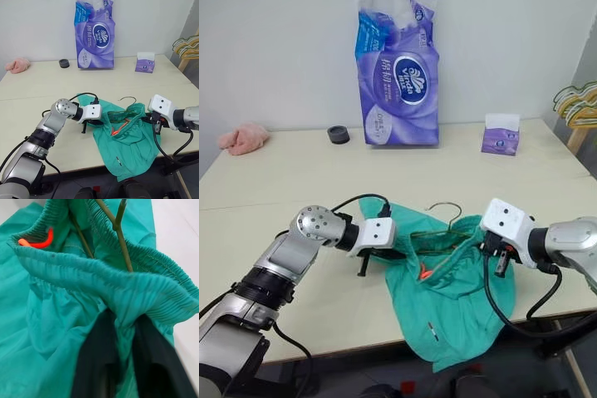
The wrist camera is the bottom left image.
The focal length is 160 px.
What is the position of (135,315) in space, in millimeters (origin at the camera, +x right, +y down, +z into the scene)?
(15, 8, 70)

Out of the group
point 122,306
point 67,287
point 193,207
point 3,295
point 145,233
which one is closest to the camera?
point 122,306

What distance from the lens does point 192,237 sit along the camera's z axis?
0.29 meters

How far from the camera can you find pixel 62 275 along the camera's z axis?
0.298ft

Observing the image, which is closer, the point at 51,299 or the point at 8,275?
the point at 51,299

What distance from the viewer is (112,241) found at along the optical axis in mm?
111

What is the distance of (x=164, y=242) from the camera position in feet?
0.85

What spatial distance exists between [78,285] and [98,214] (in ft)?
0.18

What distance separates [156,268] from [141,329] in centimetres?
5.6

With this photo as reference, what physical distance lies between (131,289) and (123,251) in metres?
0.04

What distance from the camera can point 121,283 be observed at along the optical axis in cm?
6.7

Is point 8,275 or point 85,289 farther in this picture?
point 8,275

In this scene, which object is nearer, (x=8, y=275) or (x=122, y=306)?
(x=122, y=306)

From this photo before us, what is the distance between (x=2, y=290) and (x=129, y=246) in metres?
0.12

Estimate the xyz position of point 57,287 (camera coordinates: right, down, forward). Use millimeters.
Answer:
(-27, -7, 105)

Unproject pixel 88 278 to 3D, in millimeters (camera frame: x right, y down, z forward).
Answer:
(-5, -10, 80)

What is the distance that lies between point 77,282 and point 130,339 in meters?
0.04

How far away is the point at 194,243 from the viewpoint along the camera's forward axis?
28.3 cm

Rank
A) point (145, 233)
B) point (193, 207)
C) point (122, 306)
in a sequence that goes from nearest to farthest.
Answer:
point (122, 306), point (145, 233), point (193, 207)

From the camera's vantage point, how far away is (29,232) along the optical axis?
0.13 metres

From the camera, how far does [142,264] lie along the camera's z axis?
110mm

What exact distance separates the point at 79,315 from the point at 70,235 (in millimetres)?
97

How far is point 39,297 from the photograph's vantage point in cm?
12.0
